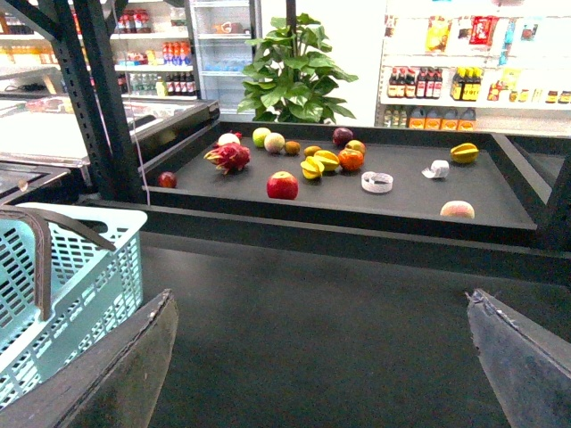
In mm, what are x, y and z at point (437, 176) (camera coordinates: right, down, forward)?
(511, -143, 1194)

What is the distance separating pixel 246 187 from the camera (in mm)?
1177

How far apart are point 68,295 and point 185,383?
0.763 feet

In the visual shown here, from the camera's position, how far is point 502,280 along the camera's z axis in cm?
72.8

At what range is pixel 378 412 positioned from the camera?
50.7 cm

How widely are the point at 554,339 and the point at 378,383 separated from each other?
0.527 m

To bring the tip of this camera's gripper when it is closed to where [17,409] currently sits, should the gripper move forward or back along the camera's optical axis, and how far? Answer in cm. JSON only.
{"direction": "back", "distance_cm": 4.0}

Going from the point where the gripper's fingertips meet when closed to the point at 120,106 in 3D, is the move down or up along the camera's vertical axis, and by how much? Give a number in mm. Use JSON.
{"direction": "up", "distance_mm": 296}

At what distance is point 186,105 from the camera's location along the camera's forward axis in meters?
1.621

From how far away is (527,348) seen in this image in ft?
0.249

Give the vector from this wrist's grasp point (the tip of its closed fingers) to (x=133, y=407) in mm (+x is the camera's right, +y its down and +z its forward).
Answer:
(-42, 20, -22)

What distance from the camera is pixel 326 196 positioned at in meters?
1.117

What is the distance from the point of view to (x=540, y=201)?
3.013ft

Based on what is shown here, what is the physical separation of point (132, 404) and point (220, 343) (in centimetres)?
57.3

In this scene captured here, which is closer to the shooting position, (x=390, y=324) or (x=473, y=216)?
(x=390, y=324)

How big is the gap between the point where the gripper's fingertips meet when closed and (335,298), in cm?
62.3

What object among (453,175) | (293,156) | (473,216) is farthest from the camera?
(293,156)

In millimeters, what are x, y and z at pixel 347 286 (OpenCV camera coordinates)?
(126, 140, 728)

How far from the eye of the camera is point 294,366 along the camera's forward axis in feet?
1.885

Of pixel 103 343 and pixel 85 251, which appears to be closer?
pixel 103 343

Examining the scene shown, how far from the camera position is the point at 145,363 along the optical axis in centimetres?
8.1

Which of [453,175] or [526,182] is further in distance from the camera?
[453,175]

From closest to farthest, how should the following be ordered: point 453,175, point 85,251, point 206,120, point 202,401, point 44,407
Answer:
point 44,407 < point 202,401 < point 85,251 < point 453,175 < point 206,120

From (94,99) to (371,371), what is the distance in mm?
834

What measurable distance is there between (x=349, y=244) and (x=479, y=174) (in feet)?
2.311

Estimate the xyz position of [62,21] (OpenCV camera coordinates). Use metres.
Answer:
(-0.464, -0.408, 0.729)

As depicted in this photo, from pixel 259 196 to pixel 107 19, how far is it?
23.43 inches
